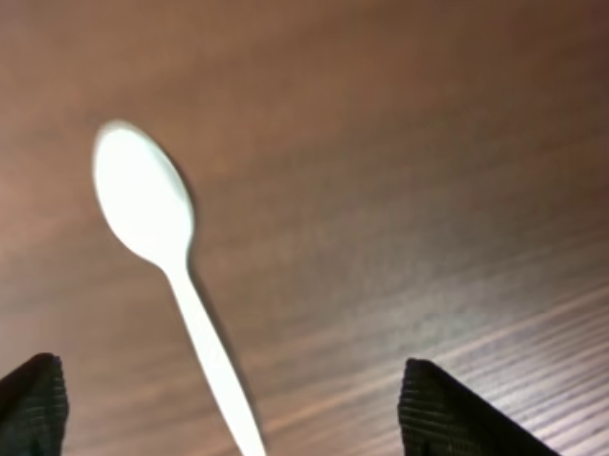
Q1. Do I correct left or right to get aligned with the white spoon?
A1. Left.

Q2. How much more must the gripper move forward for its fingers to be level with the white spoon?
A2. 0.148 m.

